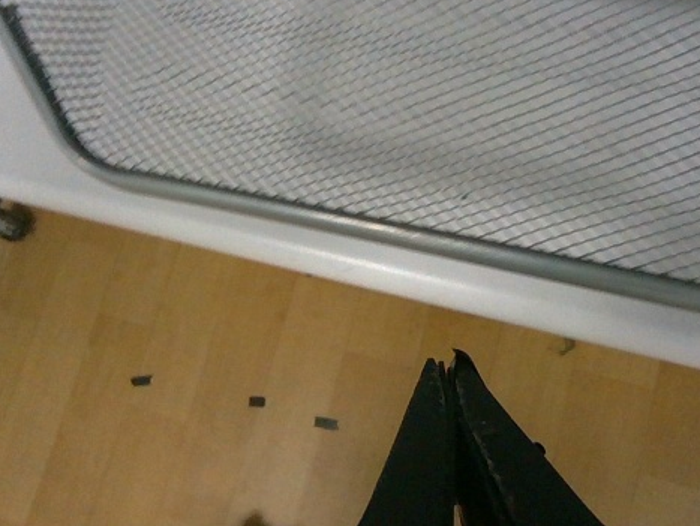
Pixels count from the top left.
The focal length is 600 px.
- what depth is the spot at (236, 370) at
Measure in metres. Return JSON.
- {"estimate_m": 1.034}
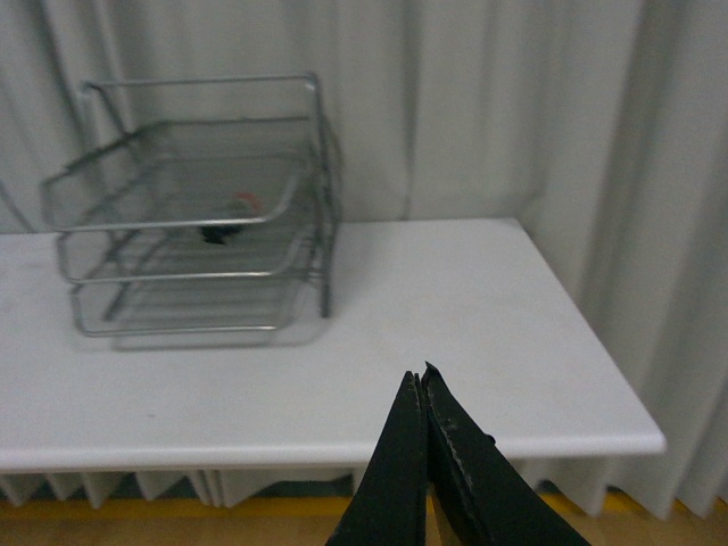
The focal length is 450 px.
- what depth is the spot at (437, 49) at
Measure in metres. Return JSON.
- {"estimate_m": 0.622}
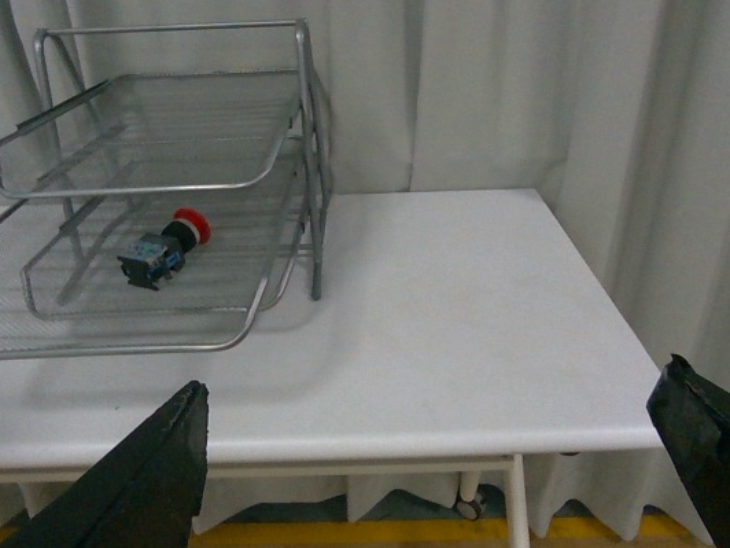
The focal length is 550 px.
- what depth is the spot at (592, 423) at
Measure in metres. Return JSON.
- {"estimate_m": 0.437}
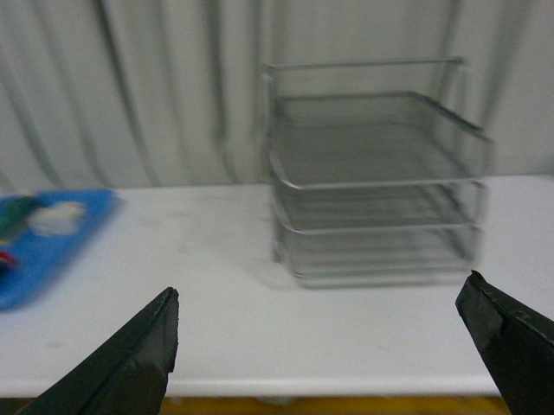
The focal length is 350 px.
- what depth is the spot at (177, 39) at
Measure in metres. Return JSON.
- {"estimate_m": 0.590}
